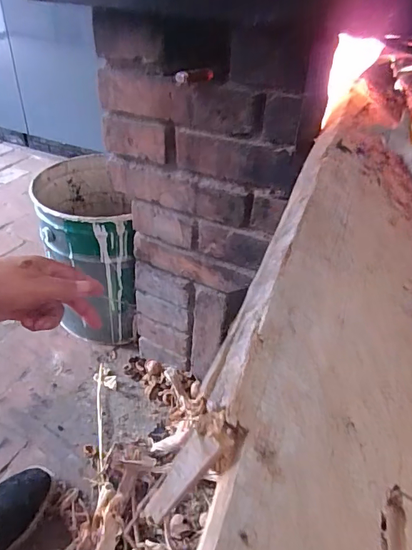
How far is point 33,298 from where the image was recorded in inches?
15.41

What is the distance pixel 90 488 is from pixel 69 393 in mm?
202

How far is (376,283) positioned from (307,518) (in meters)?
0.176

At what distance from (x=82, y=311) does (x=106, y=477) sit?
0.370m

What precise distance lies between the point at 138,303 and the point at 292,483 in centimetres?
64.9

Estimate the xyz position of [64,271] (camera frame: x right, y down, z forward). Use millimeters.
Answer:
(-148, -4, 429)

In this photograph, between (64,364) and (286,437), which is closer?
(286,437)

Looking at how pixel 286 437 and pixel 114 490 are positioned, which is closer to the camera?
pixel 286 437

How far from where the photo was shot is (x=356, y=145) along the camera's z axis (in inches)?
16.97

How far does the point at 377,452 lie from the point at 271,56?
16.12 inches

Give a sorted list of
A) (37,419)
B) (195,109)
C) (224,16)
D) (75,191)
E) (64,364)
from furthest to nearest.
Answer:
(75,191)
(64,364)
(37,419)
(195,109)
(224,16)

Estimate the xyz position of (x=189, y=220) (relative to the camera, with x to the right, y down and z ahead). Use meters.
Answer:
(-0.029, -0.085, 0.651)

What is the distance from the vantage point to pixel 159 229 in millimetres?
687

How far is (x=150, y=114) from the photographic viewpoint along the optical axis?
1.935 feet

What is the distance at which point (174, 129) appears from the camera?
0.574 meters

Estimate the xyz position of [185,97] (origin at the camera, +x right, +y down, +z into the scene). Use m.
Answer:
(-0.029, -0.230, 0.547)

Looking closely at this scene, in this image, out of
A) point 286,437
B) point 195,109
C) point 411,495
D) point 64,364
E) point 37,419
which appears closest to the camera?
point 286,437

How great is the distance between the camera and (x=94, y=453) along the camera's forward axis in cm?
72.8

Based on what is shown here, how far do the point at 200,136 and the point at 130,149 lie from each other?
121 millimetres

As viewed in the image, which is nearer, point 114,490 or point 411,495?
point 411,495

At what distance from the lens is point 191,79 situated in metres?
0.535

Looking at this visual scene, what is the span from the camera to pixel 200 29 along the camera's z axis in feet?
1.541

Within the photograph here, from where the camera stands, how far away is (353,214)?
0.345 metres
